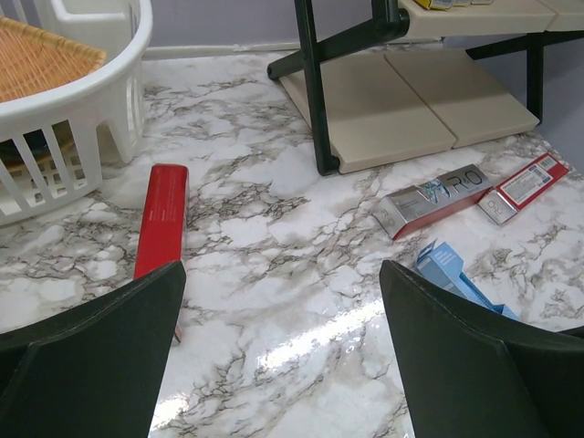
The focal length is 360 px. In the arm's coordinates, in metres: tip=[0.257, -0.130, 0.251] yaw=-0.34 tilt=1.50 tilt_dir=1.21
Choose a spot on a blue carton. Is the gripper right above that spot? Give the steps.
Blue carton: pixel (439, 265)
Where the gripper would land: (233, 385)
Offset right in the picture ≈ 0.229 m
Offset up in the picture ≈ 0.136 m
Picture right, in the arm's axes = (cos(yaw), sin(yaw)) = (cos(-0.34), sin(-0.34)) = (0.943, -0.333)
Picture up, in the arm's axes = (-sin(yaw), cos(yaw)) = (0.333, 0.943)
Move = offset right × picture right + offset up × picture up = 0.229 × (0.943, -0.333) + 0.136 × (0.333, 0.943) = (0.261, 0.052) m
Goal = tip + move = (0.257, -0.130) + (0.261, 0.052) = (0.518, -0.078) m
Distance to move = √(0.261² + 0.052²) = 0.266 m
Lined up (within 0.02 m)? 0.266 ≥ 0.02, so no
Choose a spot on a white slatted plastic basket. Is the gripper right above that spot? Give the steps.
White slatted plastic basket: pixel (104, 98)
Where the gripper would land: (233, 385)
Offset right in the picture ≈ -0.148 m
Offset up in the picture ≈ 0.209 m
Picture right, in the arm's axes = (cos(yaw), sin(yaw)) = (cos(-0.34), sin(-0.34)) = (0.943, -0.333)
Picture up, in the arm's axes = (-sin(yaw), cos(yaw)) = (0.333, 0.943)
Move = offset right × picture right + offset up × picture up = -0.148 × (0.943, -0.333) + 0.209 × (0.333, 0.943) = (-0.070, 0.246) m
Goal = tip + move = (0.257, -0.130) + (-0.070, 0.246) = (0.187, 0.116) m
Distance to move = √((-0.070)² + 0.246²) = 0.256 m
Lined up (within 0.02 m)? 0.256 ≥ 0.02, so no
